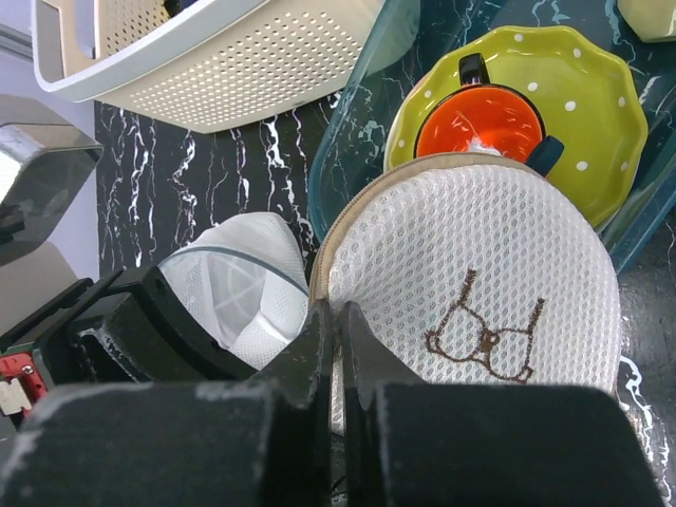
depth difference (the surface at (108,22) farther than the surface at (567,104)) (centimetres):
16
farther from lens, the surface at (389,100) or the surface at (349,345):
surface at (389,100)
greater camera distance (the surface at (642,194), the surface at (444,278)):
surface at (642,194)
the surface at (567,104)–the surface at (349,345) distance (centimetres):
32
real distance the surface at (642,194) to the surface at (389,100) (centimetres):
25
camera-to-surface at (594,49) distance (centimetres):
30
